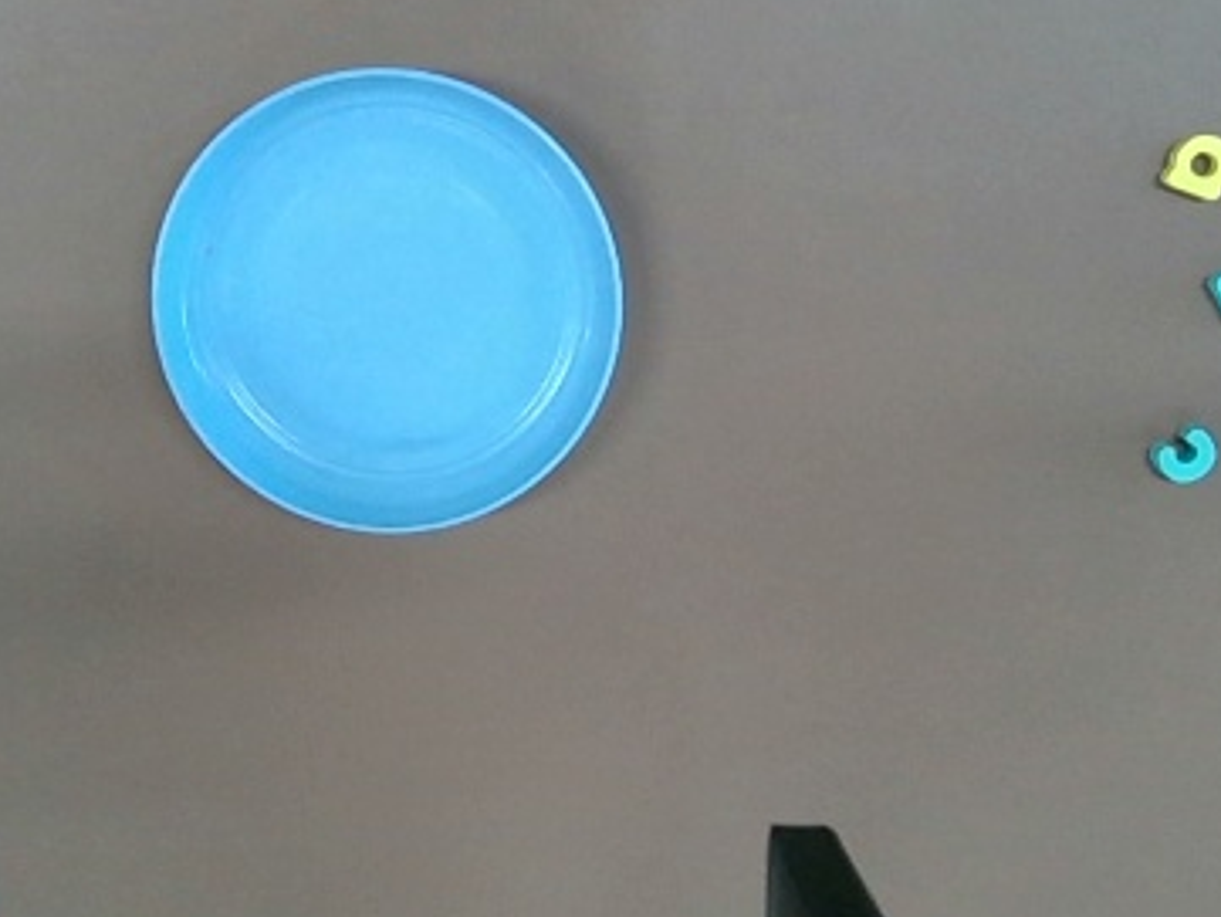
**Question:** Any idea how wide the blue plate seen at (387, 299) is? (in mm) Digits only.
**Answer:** 196

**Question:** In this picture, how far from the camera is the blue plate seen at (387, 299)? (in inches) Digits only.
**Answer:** 22.4

